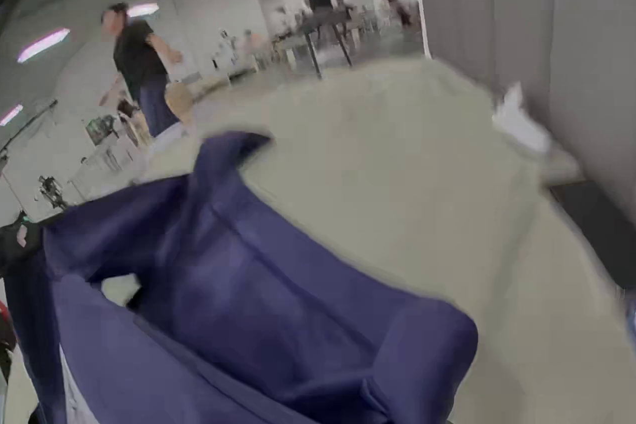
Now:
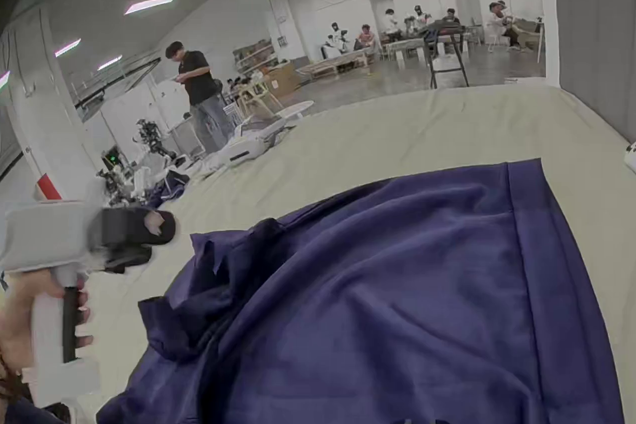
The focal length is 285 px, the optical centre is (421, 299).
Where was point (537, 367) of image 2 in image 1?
out of view
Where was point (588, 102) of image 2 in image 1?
[457, 67]
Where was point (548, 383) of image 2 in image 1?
out of view
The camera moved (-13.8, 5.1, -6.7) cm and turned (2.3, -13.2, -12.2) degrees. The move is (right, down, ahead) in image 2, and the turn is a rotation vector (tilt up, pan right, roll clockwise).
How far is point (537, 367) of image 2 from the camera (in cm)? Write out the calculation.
Match in image 1: out of view, so can't triangulate
Estimated depth ≈ 21.6 cm
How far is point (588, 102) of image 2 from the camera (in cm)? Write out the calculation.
Match in image 1: (457, 67)
Lens distortion: too large to triangulate
Estimated depth ≈ 55.6 cm
